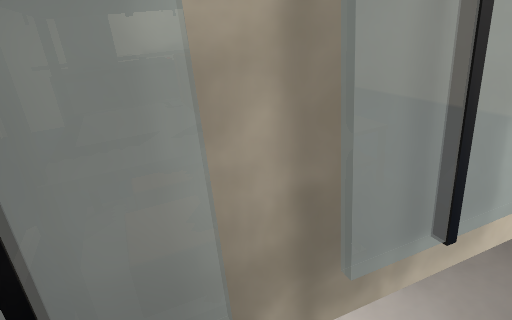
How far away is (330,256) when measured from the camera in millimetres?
1472

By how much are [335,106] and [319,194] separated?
13.87 inches

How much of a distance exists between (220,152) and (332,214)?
58.0cm

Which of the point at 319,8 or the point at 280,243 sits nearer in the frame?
the point at 319,8

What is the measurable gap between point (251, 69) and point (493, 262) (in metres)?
0.799

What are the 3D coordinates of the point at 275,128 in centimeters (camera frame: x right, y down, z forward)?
(6.8, -11.0, 116.4)

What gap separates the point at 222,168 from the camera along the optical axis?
3.718 feet

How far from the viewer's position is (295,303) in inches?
58.24

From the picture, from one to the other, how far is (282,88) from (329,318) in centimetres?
113.8

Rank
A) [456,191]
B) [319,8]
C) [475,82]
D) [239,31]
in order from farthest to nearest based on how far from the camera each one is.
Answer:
[456,191] → [475,82] → [319,8] → [239,31]

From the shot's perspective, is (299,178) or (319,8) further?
(299,178)

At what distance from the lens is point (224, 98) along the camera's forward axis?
1059 mm

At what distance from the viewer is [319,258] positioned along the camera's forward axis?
145.0 centimetres

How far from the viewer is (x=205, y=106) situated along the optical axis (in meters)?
1.043

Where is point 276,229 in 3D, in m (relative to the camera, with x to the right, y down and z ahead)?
(0.080, 0.271, 1.307)

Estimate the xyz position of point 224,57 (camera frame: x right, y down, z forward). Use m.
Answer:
(-0.096, -0.312, 1.019)

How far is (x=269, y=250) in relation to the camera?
1326mm

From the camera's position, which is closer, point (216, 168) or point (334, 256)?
point (216, 168)

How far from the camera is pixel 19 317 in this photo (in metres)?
0.863

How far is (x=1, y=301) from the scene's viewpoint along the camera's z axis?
32.79 inches

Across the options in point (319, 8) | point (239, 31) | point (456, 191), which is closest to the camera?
point (239, 31)

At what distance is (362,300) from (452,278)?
44.33 inches

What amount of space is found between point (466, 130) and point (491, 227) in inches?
36.82
